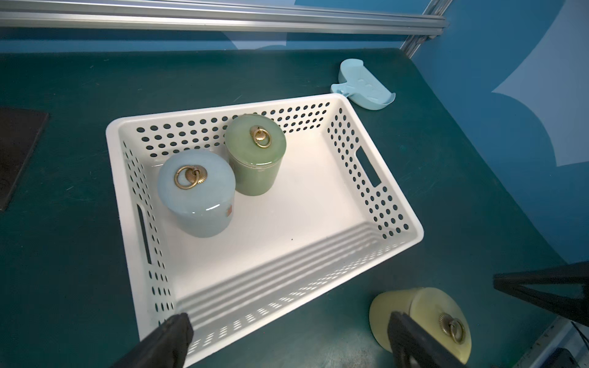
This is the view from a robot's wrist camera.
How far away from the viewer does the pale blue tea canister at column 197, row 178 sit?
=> 0.212 metres
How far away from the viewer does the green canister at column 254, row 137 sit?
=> 0.250 metres
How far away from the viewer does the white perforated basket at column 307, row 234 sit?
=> 0.320 metres
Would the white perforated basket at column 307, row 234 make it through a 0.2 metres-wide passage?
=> no
